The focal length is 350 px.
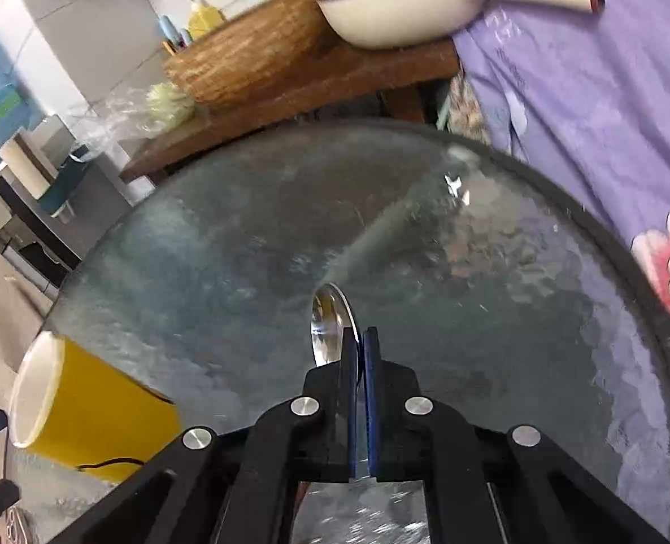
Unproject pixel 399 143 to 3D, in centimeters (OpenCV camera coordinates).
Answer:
(6.0, -12.0, 30.5)

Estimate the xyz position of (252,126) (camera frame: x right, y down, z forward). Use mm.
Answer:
(-147, -251, 555)

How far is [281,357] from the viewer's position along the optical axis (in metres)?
0.220

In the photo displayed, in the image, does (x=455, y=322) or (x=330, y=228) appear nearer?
(x=455, y=322)

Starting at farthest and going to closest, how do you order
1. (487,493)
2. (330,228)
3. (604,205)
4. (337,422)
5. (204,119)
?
(204,119)
(604,205)
(330,228)
(337,422)
(487,493)

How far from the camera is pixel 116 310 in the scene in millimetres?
348

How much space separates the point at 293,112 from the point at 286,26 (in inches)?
6.41

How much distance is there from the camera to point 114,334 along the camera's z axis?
1.052 ft

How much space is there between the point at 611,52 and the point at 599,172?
14.8cm

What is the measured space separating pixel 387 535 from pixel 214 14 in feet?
3.628

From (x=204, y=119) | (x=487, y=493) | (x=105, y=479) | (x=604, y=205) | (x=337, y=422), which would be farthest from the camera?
(x=204, y=119)

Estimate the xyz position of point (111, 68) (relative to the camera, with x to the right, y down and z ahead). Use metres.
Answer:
(-0.611, -0.524, 0.668)

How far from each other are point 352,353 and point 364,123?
1.021ft

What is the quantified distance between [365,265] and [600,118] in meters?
0.337

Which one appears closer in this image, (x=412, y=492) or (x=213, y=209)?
(x=412, y=492)

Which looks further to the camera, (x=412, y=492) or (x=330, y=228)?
(x=330, y=228)

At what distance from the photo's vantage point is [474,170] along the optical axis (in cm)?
24.4

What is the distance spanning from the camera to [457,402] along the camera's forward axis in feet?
0.520

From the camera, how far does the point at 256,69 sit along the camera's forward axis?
0.523 m

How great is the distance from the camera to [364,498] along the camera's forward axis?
0.147 meters

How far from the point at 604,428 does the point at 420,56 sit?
1.593 feet

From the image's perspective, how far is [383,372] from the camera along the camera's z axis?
9.4 cm

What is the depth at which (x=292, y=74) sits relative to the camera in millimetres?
560
